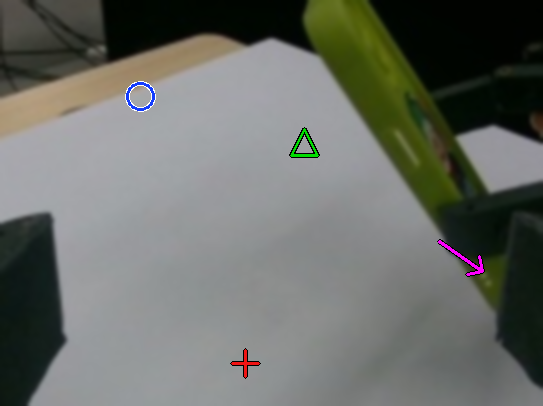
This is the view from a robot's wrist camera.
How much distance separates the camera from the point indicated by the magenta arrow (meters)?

roughly 0.222 meters

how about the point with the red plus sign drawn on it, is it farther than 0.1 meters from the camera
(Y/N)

Y

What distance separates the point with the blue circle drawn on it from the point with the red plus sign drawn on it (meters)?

roughly 0.301 meters

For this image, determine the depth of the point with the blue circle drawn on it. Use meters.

roughly 0.501 meters

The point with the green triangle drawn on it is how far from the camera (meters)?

roughly 0.465 meters

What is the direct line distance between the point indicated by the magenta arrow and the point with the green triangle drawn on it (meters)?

roughly 0.260 meters

